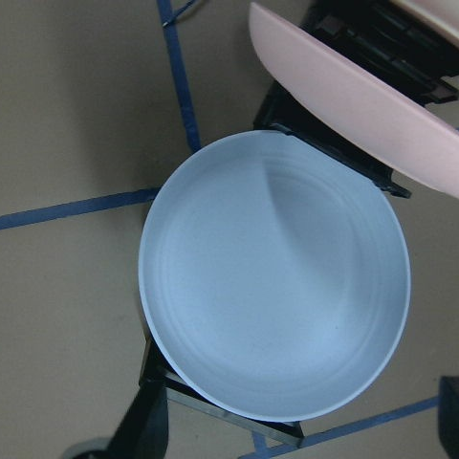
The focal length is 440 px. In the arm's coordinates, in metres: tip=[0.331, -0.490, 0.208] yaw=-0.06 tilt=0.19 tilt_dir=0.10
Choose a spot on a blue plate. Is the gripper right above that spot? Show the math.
Blue plate: pixel (271, 277)
Spot straight below the gripper: (238, 288)
Error right in the picture ≈ 0.026 m
Error up in the picture ≈ 0.006 m
Picture right, in the arm's axes = (cos(yaw), sin(yaw)) = (cos(-0.06), sin(-0.06)) = (0.998, -0.060)
Picture up, in the arm's axes = (-sin(yaw), cos(yaw)) = (0.060, 0.998)
Move = error right * picture right + error up * picture up = 0.026 * (0.998, -0.060) + 0.006 * (0.060, 0.998) = (0.026, 0.004) m
New position = tip + move = (0.331, -0.490) + (0.026, 0.004) = (0.357, -0.486) m
Length of the move = sqrt(0.026^2 + 0.004^2) = 0.026 m
Lined up (within 0.02 m)? 0.026 >= 0.02, so no
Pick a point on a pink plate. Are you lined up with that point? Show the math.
Pink plate: pixel (386, 115)
Spot straight below the gripper: (238, 288)
Error right in the picture ≈ 0.046 m
Error up in the picture ≈ 0.102 m
Picture right, in the arm's axes = (cos(yaw), sin(yaw)) = (cos(-0.06), sin(-0.06)) = (0.998, -0.060)
Picture up, in the arm's axes = (-sin(yaw), cos(yaw)) = (0.060, 0.998)
Move = error right * picture right + error up * picture up = 0.046 * (0.998, -0.060) + 0.102 * (0.060, 0.998) = (0.052, 0.099) m
New position = tip + move = (0.331, -0.490) + (0.052, 0.099) = (0.383, -0.391) m
Length of the move = sqrt(0.052^2 + 0.099^2) = 0.112 m
Lined up (within 0.02 m)? 0.112 >= 0.02, so no
